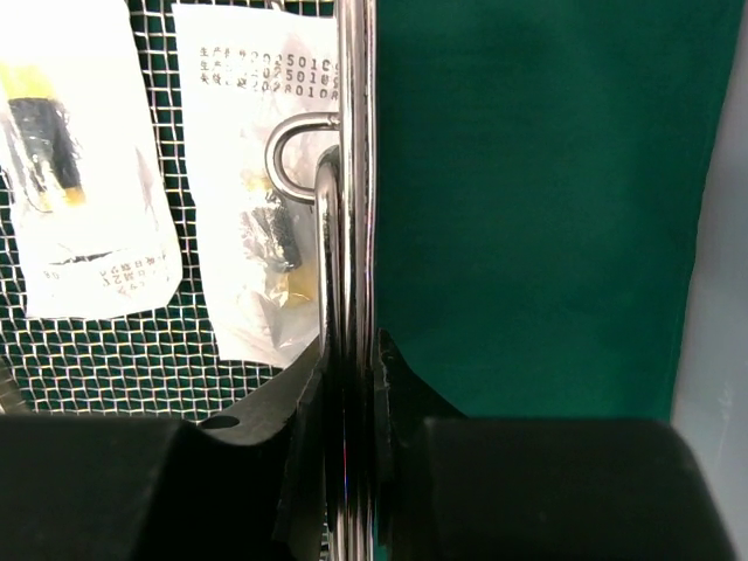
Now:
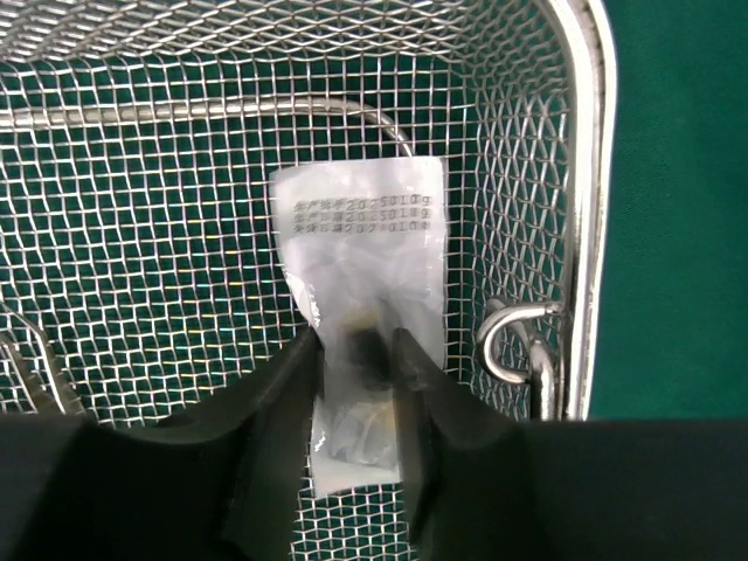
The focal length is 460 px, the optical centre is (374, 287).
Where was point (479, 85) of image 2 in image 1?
out of view
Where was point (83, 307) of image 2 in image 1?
out of view
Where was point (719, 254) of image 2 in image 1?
[611, 154]
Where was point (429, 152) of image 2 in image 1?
[297, 12]
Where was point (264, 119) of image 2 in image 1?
out of view
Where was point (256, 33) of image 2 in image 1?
out of view
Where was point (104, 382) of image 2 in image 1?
out of view
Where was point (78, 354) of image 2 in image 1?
out of view
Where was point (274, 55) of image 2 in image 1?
out of view
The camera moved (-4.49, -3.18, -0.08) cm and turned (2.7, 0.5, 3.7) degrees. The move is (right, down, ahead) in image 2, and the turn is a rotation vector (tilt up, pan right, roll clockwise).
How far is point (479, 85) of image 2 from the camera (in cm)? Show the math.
Match in image 1: out of view, so can't triangulate
Depth by eye ≈ 12.0 cm
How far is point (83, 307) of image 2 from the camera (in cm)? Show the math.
Match in image 1: out of view, so can't triangulate
Depth by eye ≈ 14.4 cm
